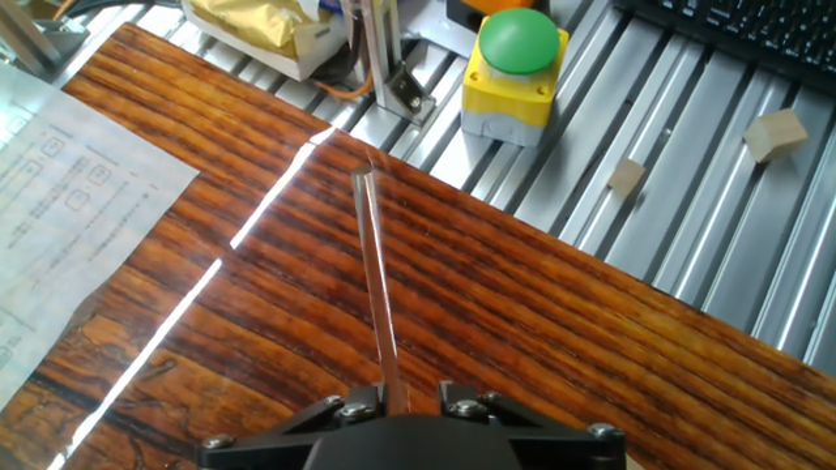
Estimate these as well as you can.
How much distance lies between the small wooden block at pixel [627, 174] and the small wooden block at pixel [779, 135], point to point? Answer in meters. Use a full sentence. The Euclidean distance from the small wooden block at pixel [627, 174] to the small wooden block at pixel [779, 135] measures 0.122 m.
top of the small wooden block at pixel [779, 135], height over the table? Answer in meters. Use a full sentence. The top of the small wooden block at pixel [779, 135] is 0.030 m above the table.
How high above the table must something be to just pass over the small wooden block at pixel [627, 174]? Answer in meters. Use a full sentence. The top of the small wooden block at pixel [627, 174] is 0.019 m above the table.
